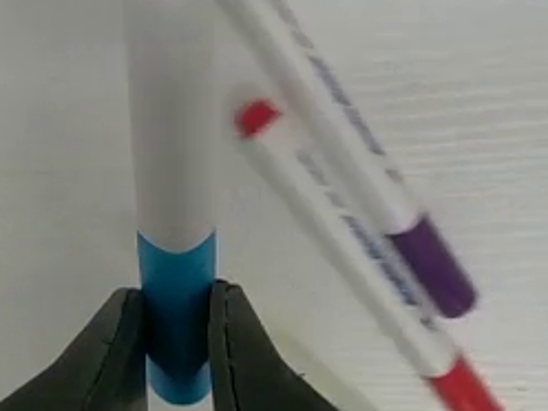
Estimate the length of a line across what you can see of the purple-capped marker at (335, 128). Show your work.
True size: about 1.4 cm
Endpoints: (316, 142), (360, 112)
Size in pixels = sqrt((360 - 316)^2 + (142 - 112)^2) = 53 px
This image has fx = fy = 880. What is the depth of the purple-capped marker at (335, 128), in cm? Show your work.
Distance = focal length * true size / size in pixels = 880 * 1.4 / 53 = 23.2 cm
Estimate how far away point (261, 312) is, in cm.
25.5
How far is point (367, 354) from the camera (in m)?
0.256
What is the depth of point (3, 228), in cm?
25.4
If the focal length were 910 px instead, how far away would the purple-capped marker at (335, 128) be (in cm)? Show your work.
Distance = focal length * true size / size in pixels = 910 * 1.4 / 53 = 24.0 cm
